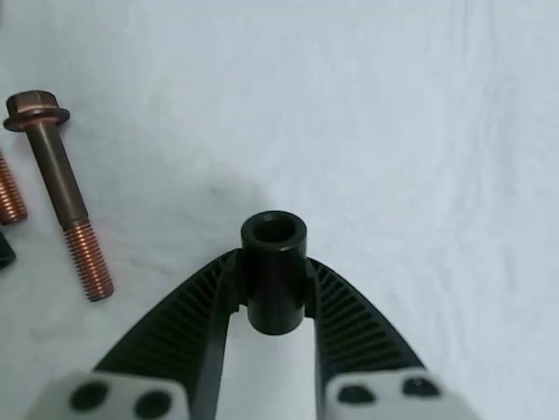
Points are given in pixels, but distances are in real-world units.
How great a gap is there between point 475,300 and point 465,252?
1.8cm

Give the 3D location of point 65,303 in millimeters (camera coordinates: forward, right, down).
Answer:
(148, -84, 35)

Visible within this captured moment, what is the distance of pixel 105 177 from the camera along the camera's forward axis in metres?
0.148

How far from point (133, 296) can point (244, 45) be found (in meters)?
0.102

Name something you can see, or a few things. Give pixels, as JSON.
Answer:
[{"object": "short black sleeve", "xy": [273, 241]}]

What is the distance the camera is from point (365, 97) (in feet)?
0.478

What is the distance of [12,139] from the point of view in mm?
148

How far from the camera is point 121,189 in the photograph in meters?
0.148

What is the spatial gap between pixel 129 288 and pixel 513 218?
144 millimetres

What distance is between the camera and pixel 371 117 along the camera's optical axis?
14.6 centimetres

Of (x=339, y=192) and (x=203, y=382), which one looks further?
(x=339, y=192)

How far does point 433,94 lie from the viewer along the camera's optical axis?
0.476 feet

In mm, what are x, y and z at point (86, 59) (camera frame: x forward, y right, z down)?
(148, -75, -56)

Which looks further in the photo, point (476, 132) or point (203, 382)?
point (476, 132)

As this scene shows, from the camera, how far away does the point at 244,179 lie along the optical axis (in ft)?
0.482

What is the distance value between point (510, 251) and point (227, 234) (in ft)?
0.341

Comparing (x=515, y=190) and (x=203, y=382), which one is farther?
(x=515, y=190)

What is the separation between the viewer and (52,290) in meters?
0.148
